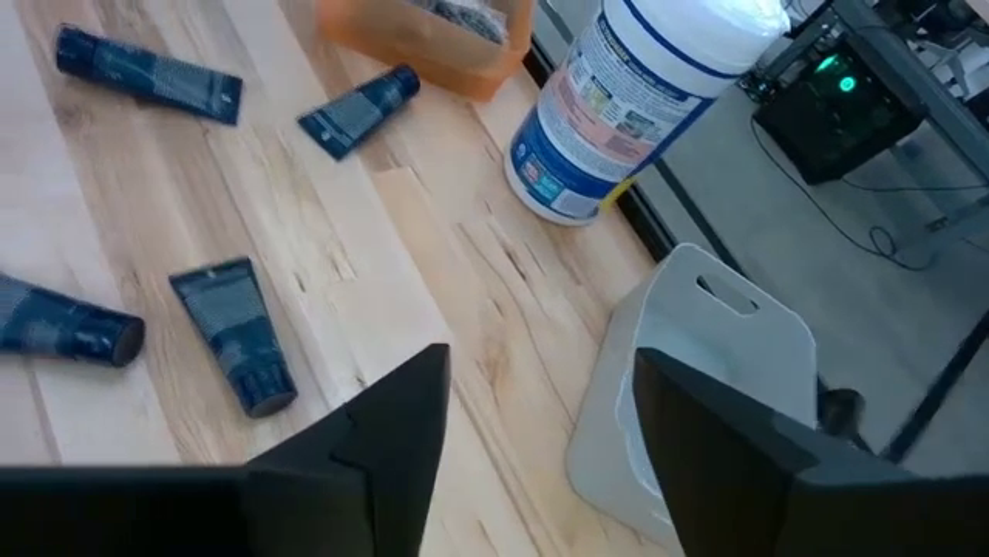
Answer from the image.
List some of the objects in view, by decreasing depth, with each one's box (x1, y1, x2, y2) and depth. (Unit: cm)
1. orange plastic container: [317, 0, 533, 101], 43.8 cm
2. white plastic bin: [567, 244, 816, 555], 42.7 cm
3. dark blue tube: [298, 65, 420, 161], 39.1 cm
4. dark blue tube: [56, 25, 243, 125], 34.9 cm
5. dark blue tube: [170, 258, 297, 418], 29.4 cm
6. dark blue tube: [0, 274, 145, 367], 24.4 cm

